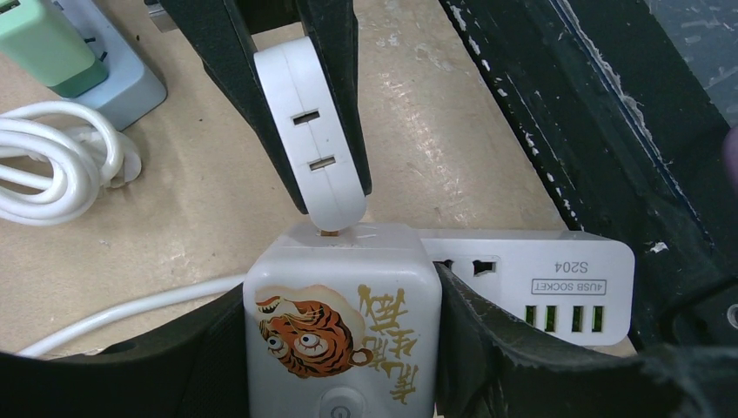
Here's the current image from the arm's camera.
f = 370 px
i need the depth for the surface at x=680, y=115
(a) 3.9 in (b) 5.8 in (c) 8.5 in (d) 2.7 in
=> (c)
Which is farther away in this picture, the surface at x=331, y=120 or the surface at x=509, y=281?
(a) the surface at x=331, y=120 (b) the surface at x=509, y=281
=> (b)
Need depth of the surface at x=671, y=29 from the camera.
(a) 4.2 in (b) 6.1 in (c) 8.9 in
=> (c)
